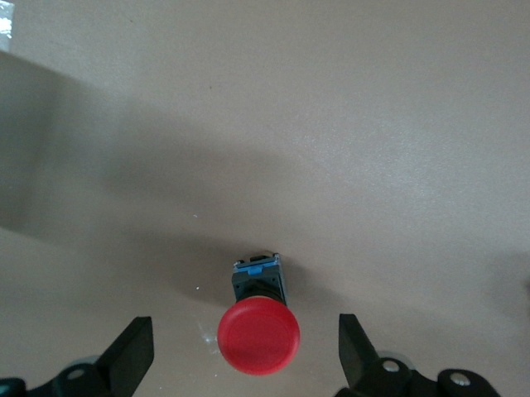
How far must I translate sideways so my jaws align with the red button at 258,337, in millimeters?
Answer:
right 6
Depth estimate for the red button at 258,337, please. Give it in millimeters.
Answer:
159
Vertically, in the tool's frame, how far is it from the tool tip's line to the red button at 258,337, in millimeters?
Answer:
down 5
